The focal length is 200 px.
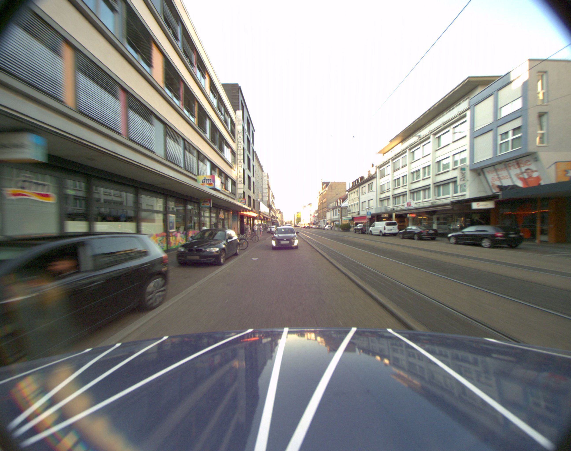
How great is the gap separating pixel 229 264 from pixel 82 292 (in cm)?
639

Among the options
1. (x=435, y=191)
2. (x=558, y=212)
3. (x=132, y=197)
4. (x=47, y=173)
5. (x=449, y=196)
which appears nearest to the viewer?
(x=47, y=173)

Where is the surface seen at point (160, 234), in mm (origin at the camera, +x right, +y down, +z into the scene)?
(-6577, 369, 10488)

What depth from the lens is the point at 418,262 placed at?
7.82 metres

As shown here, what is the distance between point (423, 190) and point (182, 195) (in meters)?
26.8

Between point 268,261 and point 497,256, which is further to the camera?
point 497,256

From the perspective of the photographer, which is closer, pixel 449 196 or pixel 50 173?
pixel 50 173

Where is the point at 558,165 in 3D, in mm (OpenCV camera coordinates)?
(18632, -4235, 13713)

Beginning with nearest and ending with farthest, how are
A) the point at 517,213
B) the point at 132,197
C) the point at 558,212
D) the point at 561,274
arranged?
the point at 561,274 < the point at 132,197 < the point at 558,212 < the point at 517,213

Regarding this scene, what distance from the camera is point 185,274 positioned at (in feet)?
22.9

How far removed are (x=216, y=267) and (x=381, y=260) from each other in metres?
6.74

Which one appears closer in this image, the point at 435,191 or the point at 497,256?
the point at 497,256

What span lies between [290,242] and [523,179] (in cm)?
1853

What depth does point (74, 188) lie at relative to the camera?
6953 mm

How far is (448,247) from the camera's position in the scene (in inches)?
548

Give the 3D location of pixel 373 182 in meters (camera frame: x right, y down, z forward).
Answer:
(16.52, -8.46, 37.94)

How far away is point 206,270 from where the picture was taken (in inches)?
299

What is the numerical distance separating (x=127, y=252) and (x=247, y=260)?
21.6 feet

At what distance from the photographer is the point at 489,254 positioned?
1043 centimetres

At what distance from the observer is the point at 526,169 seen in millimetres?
14744

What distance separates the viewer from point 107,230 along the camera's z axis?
7.36 m

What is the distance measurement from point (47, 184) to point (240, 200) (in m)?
20.9

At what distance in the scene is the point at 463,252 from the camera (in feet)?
37.0
